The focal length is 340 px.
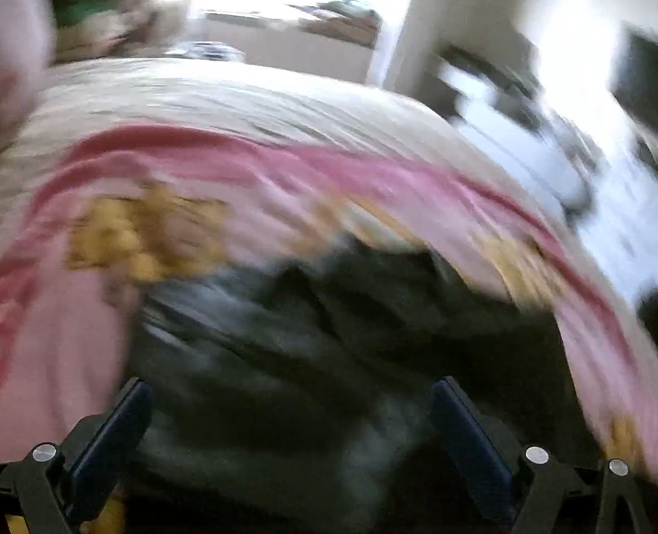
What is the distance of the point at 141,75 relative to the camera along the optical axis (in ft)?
3.208

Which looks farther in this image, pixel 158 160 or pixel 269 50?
pixel 269 50

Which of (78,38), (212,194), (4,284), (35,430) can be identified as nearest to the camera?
(35,430)

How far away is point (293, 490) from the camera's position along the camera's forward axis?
0.170 meters

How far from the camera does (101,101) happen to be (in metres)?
0.711

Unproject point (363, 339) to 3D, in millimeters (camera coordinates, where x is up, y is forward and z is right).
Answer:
(-61, 286, 30)

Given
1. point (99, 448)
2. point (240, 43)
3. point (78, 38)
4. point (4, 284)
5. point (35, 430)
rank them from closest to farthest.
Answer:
1. point (99, 448)
2. point (35, 430)
3. point (4, 284)
4. point (78, 38)
5. point (240, 43)

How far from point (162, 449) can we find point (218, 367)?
0.231 ft

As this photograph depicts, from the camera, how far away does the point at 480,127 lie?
2028mm

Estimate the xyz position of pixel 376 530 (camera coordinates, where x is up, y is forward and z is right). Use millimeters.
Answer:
(-171, 174, 37)

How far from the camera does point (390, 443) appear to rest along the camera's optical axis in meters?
0.217

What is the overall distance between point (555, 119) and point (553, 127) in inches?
3.51

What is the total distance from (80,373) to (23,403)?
0.200 feet

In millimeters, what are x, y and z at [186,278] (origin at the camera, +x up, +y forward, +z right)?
(-10, 296, -130)

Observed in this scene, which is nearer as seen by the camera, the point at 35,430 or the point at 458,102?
the point at 35,430

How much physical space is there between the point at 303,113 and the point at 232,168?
46.8 centimetres

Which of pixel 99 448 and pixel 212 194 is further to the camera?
pixel 212 194

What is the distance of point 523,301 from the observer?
0.468 meters

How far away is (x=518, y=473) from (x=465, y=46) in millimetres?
3349

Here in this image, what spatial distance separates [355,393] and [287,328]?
0.074m

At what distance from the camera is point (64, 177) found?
1.286 ft

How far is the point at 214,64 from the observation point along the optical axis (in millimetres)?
1271

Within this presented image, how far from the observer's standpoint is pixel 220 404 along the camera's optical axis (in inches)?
7.83
